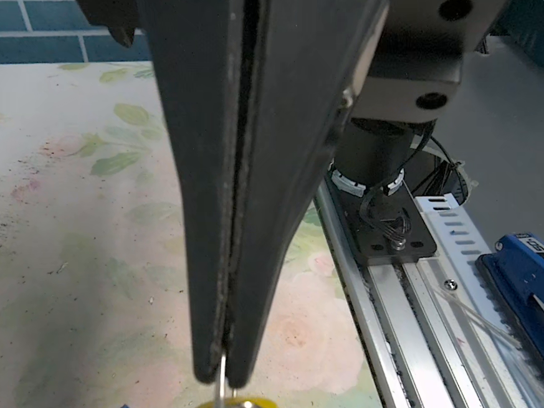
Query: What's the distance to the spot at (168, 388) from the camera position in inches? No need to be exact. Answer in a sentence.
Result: The estimated depth of the spot at (168, 388) from the camera is 10 inches.
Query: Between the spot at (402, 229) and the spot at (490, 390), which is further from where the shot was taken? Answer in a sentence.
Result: Of the spot at (490, 390) and the spot at (402, 229), the more distant from the viewpoint is the spot at (402, 229).
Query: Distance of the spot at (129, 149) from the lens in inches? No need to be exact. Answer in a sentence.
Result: The spot at (129, 149) lies at roughly 17 inches from the camera.
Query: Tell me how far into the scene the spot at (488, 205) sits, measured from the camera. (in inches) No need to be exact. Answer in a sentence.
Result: The estimated depth of the spot at (488, 205) from the camera is 17 inches.
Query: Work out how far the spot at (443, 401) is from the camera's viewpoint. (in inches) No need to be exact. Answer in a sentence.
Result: The distance between the lens and the spot at (443, 401) is 11 inches.
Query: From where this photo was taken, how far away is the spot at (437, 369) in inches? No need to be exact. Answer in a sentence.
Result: Seen from the camera, the spot at (437, 369) lies at a depth of 11 inches.
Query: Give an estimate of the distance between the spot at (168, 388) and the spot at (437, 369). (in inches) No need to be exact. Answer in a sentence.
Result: distance from the spot at (168, 388) to the spot at (437, 369) is roughly 7 inches
